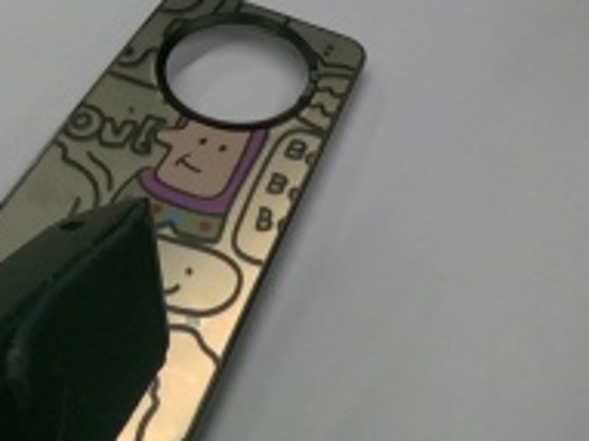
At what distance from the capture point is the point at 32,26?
0.264 metres

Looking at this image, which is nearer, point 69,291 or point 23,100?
point 69,291

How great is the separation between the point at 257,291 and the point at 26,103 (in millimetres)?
110

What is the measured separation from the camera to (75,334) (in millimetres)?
75

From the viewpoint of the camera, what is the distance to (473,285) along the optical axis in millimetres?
213

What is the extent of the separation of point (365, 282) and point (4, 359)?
15.5 cm

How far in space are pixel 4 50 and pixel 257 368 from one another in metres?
0.150

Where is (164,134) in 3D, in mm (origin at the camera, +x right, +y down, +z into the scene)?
(-40, -28, 224)

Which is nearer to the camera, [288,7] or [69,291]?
[69,291]

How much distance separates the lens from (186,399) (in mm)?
181

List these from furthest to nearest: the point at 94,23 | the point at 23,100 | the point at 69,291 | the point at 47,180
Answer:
the point at 94,23 → the point at 23,100 → the point at 47,180 → the point at 69,291

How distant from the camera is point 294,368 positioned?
19.7 centimetres

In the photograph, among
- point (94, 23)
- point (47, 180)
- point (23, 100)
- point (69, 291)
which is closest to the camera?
point (69, 291)

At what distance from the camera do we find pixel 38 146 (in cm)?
23.5

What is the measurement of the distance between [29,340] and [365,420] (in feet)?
0.448

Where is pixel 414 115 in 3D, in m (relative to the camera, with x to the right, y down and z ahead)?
(0.046, -0.040, 0.251)

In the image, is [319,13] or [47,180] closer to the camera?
[47,180]

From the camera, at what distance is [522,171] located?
23.9cm

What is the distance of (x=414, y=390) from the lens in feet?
0.636

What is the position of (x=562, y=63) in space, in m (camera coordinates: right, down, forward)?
(0.115, -0.068, 0.271)

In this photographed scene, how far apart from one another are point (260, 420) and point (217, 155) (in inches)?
3.30

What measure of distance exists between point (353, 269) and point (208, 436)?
0.066 metres

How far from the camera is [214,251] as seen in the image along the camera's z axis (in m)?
0.203
